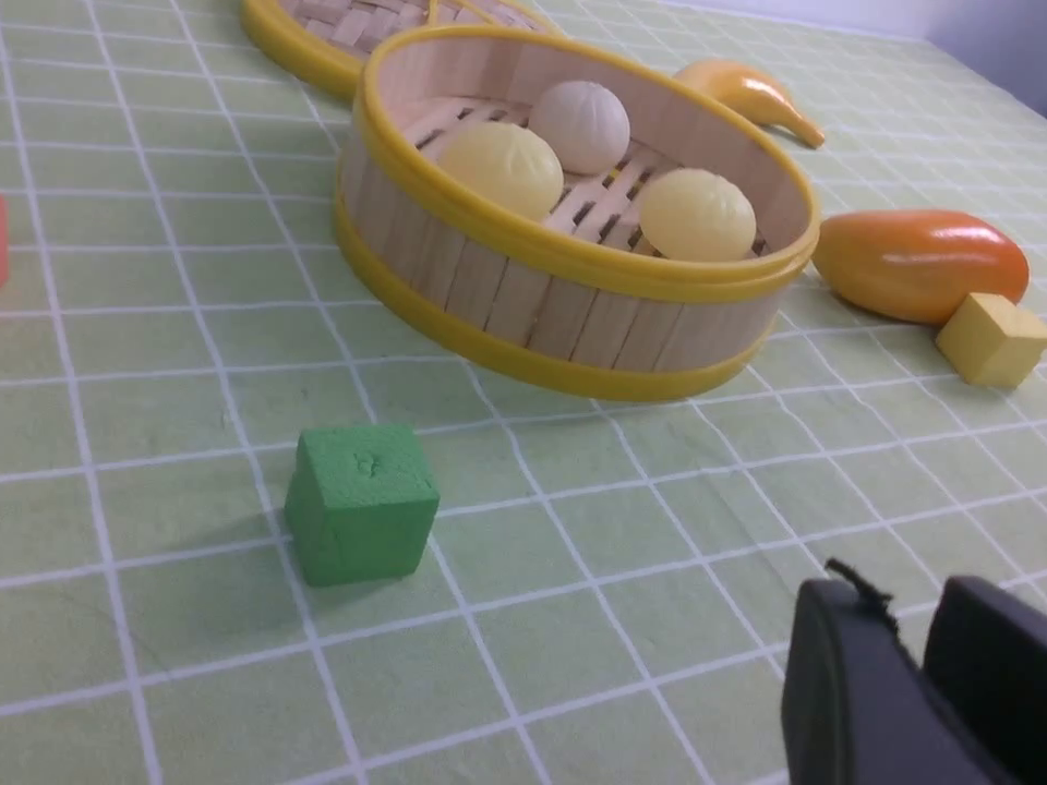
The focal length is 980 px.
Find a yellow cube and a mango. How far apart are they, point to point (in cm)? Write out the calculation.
Yellow cube: at (993, 339), depth: about 48.5 cm
Mango: at (900, 260), depth: about 49.5 cm
Gap in the image plane: about 5.8 cm
Depth gap = 49.5 - 48.5 = 1.0 cm
Total distance = sqrt(gap in the image plane^2 + depth gap^2) = sqrt(5.8^2 + 1.0^2) = 5.9 cm
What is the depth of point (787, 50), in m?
0.869
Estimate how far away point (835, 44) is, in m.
0.932
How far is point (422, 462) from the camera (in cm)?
29.3
